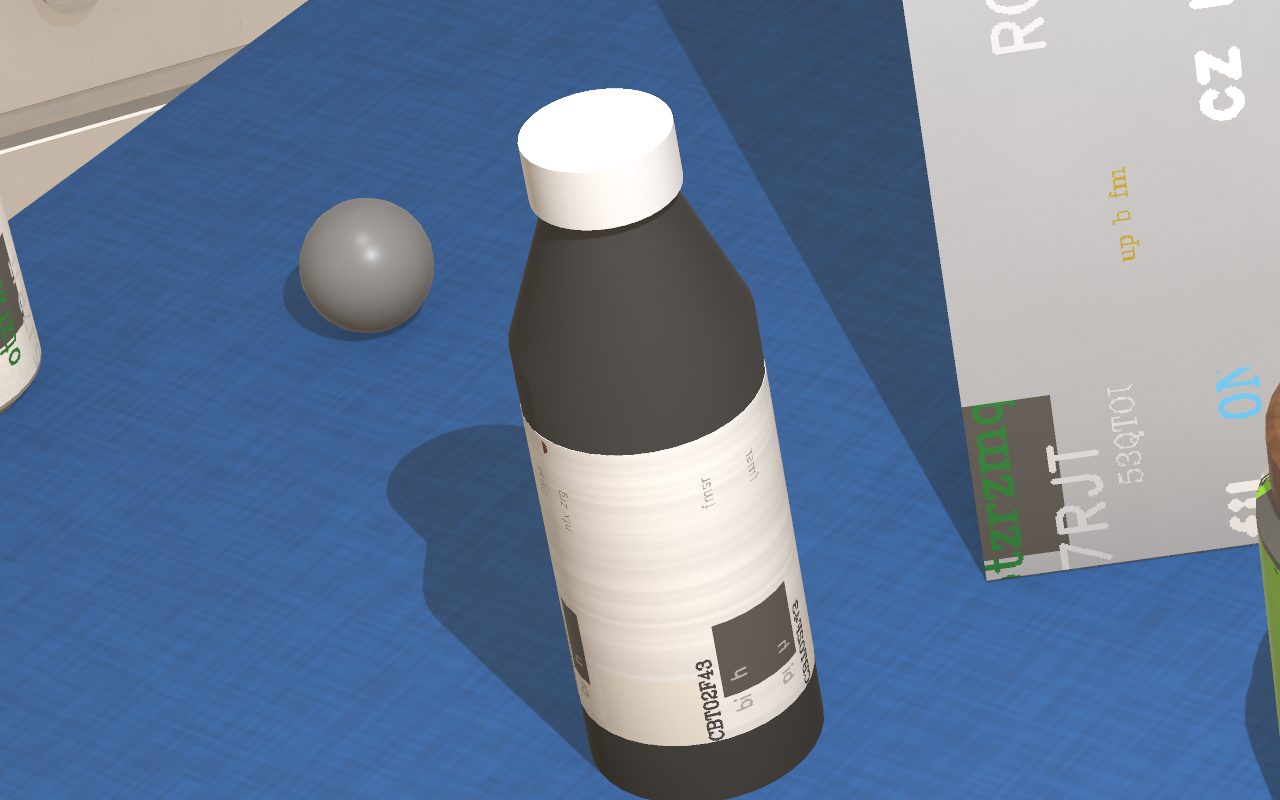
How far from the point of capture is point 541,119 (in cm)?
99.6

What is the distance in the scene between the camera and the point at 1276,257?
105.3 centimetres

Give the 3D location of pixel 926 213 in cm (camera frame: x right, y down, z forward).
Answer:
(6.7, -4.4, 122.0)

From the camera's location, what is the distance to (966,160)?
103.8 centimetres

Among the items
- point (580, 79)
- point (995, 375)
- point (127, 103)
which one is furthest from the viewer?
point (127, 103)

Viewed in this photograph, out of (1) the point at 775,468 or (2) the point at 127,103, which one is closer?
(1) the point at 775,468

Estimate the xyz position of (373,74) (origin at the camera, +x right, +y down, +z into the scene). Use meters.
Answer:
(-0.067, -0.082, 1.314)

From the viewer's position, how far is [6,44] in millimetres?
2024

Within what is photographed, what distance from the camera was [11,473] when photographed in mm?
1189

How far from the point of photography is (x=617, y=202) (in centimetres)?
98.2

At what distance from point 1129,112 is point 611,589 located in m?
0.140

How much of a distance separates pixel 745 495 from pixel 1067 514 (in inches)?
3.88

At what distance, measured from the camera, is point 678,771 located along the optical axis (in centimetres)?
104.7

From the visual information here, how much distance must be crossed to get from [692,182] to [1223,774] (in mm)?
270

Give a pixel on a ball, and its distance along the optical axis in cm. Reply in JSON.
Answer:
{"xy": [366, 265], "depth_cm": 119.4}

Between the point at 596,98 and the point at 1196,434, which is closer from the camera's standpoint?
the point at 596,98

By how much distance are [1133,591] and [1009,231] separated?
3.48 inches

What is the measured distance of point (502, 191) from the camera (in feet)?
4.126
